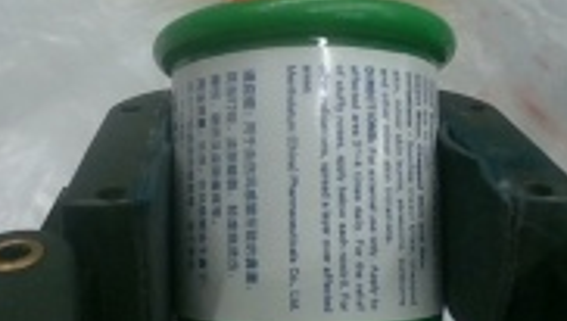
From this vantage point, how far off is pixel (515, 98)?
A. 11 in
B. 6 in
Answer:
A
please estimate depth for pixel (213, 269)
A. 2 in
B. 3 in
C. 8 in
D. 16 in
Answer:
B
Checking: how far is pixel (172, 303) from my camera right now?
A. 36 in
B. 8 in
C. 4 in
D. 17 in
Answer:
C
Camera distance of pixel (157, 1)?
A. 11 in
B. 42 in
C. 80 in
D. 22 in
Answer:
A
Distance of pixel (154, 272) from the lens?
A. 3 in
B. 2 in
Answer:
A
